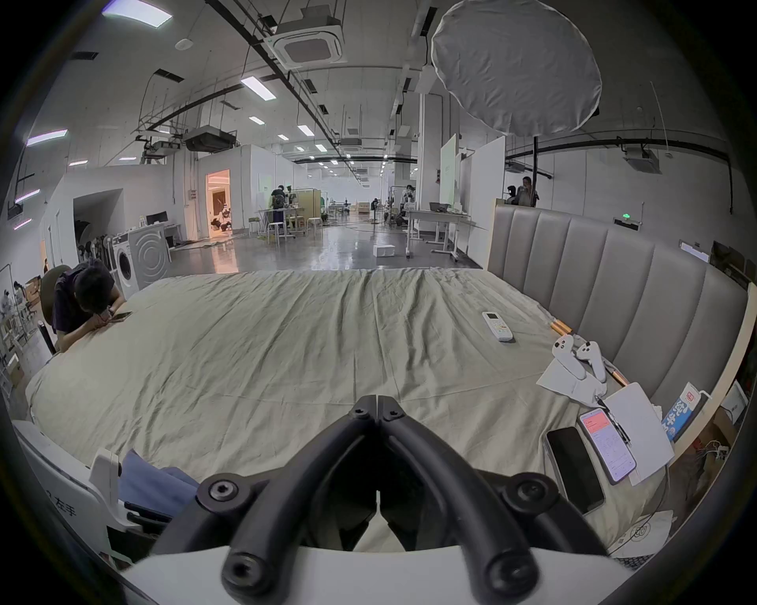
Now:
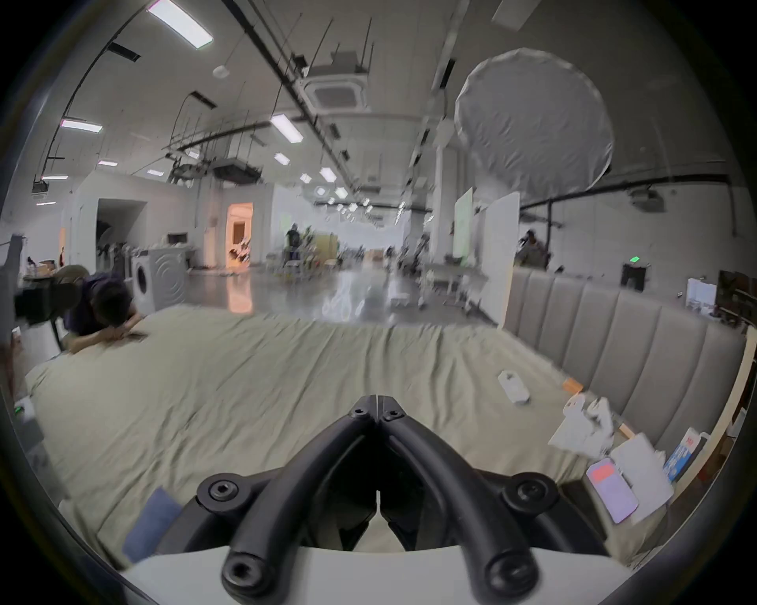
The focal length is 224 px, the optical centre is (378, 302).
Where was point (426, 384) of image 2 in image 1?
[402, 323]
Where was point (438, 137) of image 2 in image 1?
[420, 84]
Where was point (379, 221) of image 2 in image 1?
[363, 174]
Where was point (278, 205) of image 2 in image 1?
[256, 167]
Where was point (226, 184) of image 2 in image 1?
[201, 155]
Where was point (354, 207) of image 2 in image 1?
[336, 161]
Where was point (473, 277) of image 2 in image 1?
[459, 224]
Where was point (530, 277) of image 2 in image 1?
[513, 214]
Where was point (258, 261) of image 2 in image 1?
[241, 227]
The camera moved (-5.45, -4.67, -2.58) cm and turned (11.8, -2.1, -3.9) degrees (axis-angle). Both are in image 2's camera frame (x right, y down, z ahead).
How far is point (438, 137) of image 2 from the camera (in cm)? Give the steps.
Match in image 1: (420, 84)
Lens distortion: too large to triangulate
Estimated depth ≈ 386.5 cm
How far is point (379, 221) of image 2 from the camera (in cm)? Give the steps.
Match in image 1: (363, 174)
Lens distortion: too large to triangulate
Estimated depth ≈ 715.7 cm
